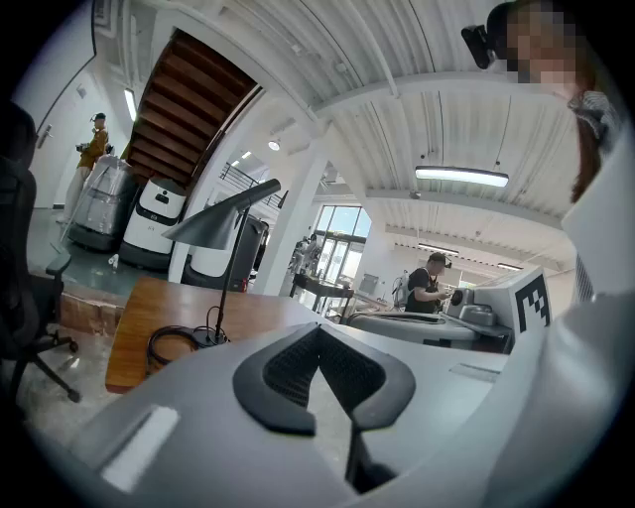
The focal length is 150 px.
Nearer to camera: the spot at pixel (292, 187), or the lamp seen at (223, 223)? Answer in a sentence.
Comparing the spot at pixel (292, 187) and the lamp seen at (223, 223), the smaller distance from the camera belongs to the lamp seen at (223, 223).
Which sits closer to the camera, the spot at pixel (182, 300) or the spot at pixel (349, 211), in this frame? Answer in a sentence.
Looking at the spot at pixel (182, 300) and the spot at pixel (349, 211), the camera sits closer to the spot at pixel (182, 300).
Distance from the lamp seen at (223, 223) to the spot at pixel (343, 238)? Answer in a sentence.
Measured point to point, the spot at pixel (343, 238) and the lamp seen at (223, 223) are 6.67 metres apart.
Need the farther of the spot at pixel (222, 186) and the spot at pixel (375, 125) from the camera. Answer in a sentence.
Between the spot at pixel (222, 186) and the spot at pixel (375, 125), the one lying at greater depth is the spot at pixel (222, 186).
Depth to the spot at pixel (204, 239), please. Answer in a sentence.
Judging by eye, the spot at pixel (204, 239) is 0.27 metres from the camera.
